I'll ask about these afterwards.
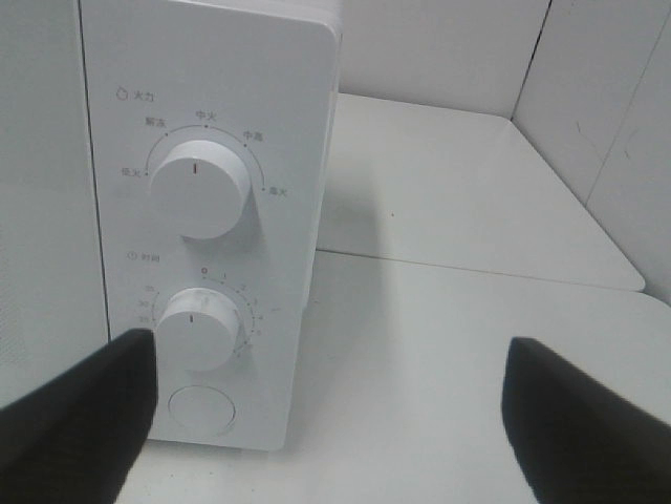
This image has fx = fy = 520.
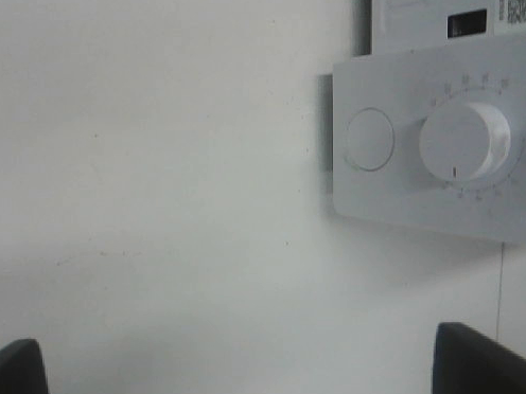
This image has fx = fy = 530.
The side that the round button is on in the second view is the right.
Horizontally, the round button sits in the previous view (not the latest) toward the left.
